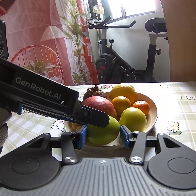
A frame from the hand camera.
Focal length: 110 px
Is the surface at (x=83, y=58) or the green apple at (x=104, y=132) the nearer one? the green apple at (x=104, y=132)
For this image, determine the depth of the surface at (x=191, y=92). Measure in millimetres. 261mm
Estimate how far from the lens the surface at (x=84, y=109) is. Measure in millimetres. 104mm
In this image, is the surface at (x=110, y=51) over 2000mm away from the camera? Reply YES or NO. NO
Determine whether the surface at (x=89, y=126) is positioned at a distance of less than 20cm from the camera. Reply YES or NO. YES
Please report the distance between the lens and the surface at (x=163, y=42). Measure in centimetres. 92.9cm
